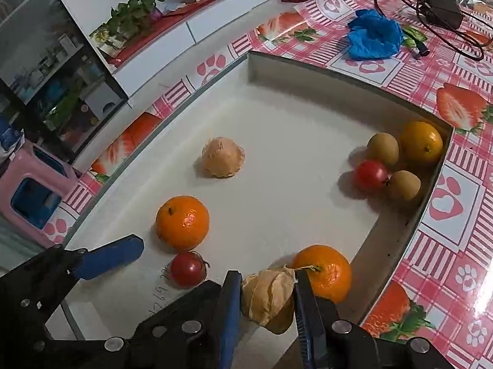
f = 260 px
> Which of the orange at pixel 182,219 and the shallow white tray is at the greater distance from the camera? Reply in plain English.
It's the shallow white tray.
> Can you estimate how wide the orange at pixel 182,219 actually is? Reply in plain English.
It measures about 1.4 inches.
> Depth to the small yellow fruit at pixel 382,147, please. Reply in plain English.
The small yellow fruit at pixel 382,147 sits about 6.4 inches away.
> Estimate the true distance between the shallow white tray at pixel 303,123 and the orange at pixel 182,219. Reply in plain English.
roughly 5.1 inches
